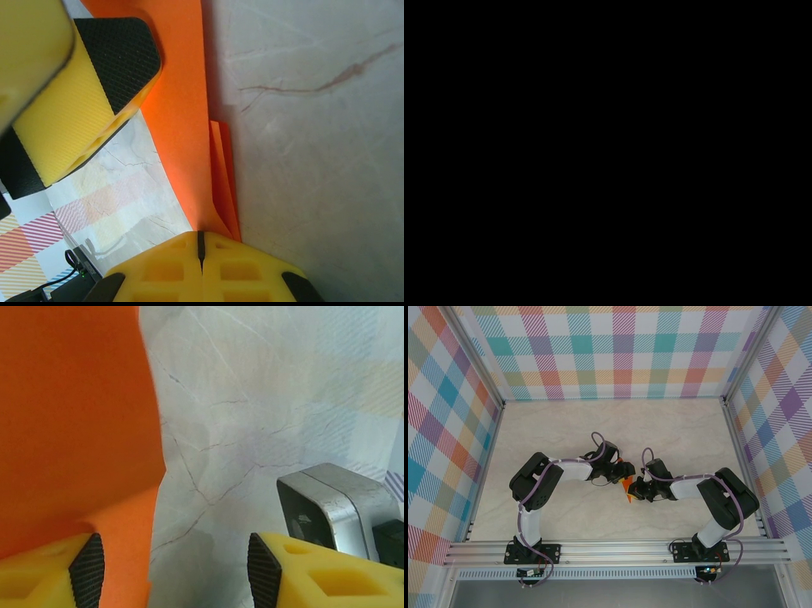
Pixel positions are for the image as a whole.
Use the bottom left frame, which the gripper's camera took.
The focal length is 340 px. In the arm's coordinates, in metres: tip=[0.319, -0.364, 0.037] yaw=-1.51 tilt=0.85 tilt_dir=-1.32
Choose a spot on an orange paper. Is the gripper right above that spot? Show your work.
Orange paper: pixel (30, 385)
Going straight down, the gripper lands at: (130, 524)
Offset right in the image ≈ -0.025 m
Offset up in the image ≈ 0.048 m
Image right, in the arm's axes = (cos(yaw), sin(yaw)) = (cos(-1.51), sin(-1.51)) = (0.061, -0.998)
Image up, in the arm's axes = (-sin(yaw), cos(yaw)) = (0.998, 0.061)
Move = offset right * image right + offset up * image up = -0.025 * (0.061, -0.998) + 0.048 * (0.998, 0.061) = (0.046, 0.028) m
Target = tip + move = (0.319, -0.364) + (0.046, 0.028) = (0.365, -0.336) m
Length of the move = sqrt(0.046^2 + 0.028^2) = 0.054 m
Lined up (within 0.02 m)? 0.054 >= 0.02, so no
